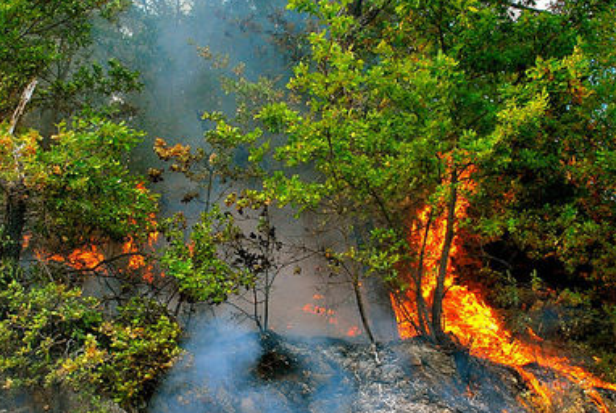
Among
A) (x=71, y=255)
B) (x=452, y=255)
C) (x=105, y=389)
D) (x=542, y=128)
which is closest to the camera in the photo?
(x=105, y=389)

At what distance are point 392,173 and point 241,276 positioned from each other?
340cm

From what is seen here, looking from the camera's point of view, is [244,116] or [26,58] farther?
[244,116]

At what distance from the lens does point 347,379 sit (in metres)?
10.1

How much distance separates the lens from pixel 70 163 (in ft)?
24.8

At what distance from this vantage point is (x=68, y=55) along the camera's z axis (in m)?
11.8

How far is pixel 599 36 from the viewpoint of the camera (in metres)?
11.4

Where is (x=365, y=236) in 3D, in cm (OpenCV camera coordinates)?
(134, 73, 1239)

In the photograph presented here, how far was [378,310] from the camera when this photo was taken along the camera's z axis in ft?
52.6

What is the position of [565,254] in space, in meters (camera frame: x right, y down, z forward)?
(5.76, 1.09, 11.82)

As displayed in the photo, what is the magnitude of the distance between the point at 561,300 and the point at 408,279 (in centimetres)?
377

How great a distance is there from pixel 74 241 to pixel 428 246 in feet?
27.0

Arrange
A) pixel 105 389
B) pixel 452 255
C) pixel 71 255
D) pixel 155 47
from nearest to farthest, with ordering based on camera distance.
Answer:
1. pixel 105 389
2. pixel 71 255
3. pixel 452 255
4. pixel 155 47

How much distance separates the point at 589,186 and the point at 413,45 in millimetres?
5087

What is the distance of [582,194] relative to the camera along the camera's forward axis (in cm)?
1211

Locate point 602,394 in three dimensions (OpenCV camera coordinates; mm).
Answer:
(5946, 3812, 10436)

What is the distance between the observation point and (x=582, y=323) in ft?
41.0

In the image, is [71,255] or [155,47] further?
[155,47]

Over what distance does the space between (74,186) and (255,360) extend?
4.82 m

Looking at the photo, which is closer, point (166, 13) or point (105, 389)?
point (105, 389)

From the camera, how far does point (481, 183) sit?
10976mm

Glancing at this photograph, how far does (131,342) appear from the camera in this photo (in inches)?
287

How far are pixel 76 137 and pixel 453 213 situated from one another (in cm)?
709
